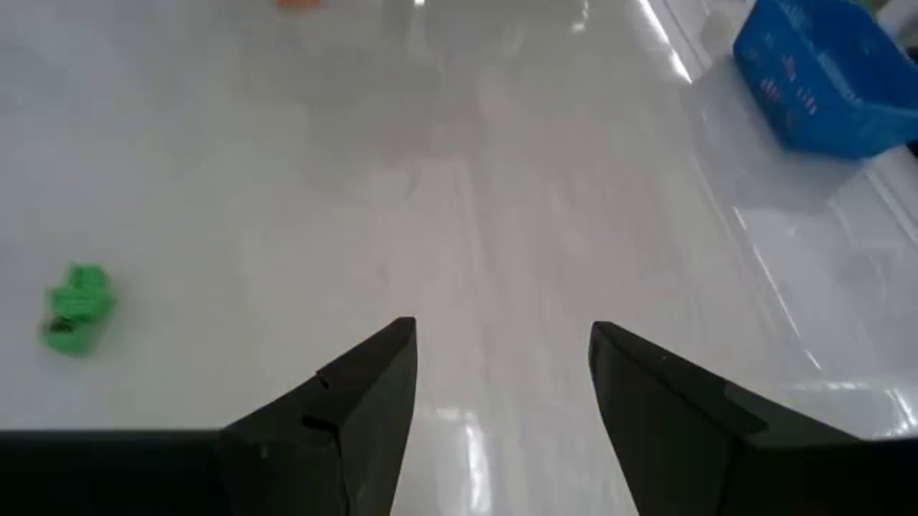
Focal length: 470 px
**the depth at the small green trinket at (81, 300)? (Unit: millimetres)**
Maybe 185 millimetres.

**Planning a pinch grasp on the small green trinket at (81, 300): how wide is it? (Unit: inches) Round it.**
Something like 1 inch.

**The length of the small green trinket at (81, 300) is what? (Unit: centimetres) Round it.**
Best guess, 3 centimetres.

